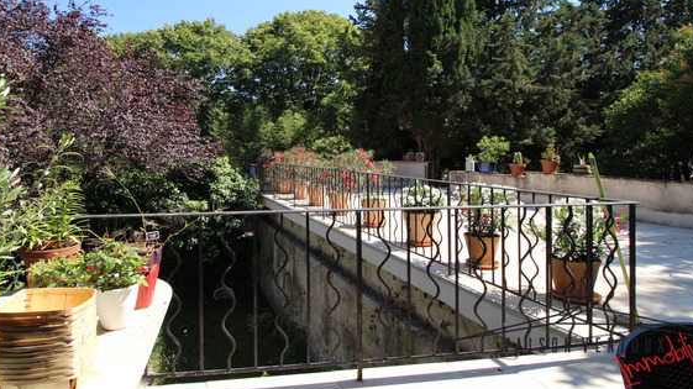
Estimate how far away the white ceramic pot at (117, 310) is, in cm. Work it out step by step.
Edges: (117, 288), (117, 330)
Real span ≈ 15.6 cm
Span in the image = 330 − 288 = 42 px
Focal length ≈ 430 px
Depth = focal length × real span / span in the image = 430 × 15.6 / 42 = 159.7 cm
